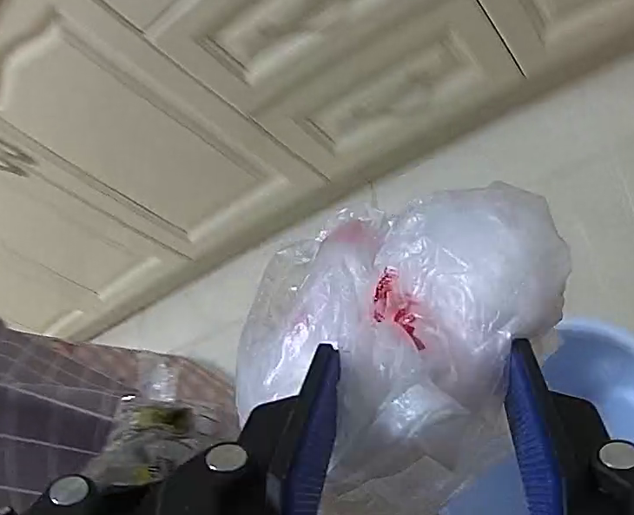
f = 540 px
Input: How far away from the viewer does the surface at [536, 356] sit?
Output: It's about 11.5 cm away.
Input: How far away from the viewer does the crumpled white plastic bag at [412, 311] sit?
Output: It's about 12.0 cm away.
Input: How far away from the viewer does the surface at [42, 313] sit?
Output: It's about 143.7 cm away.
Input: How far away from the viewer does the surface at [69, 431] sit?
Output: It's about 34.2 cm away.
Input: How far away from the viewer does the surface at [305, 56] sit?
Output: It's about 75.7 cm away.
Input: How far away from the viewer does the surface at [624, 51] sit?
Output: It's about 75.9 cm away.
